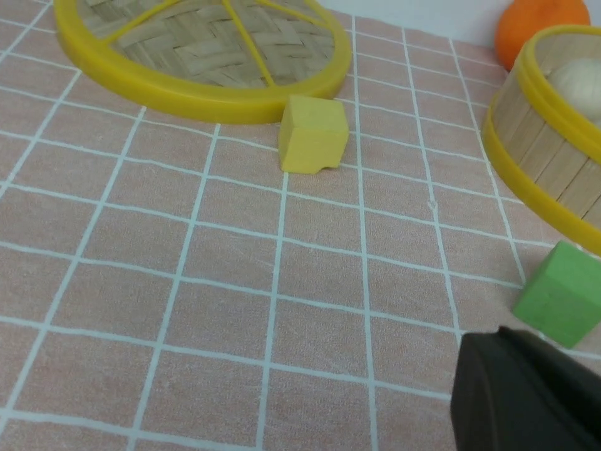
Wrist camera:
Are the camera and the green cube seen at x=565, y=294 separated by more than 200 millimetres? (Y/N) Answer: Y
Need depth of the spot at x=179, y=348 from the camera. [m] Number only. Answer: 0.251
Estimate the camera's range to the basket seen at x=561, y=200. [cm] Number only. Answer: 37.6
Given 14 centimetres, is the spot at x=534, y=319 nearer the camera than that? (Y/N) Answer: N
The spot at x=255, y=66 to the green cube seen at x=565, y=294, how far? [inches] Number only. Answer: 9.4
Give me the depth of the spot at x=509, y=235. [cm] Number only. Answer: 37.2
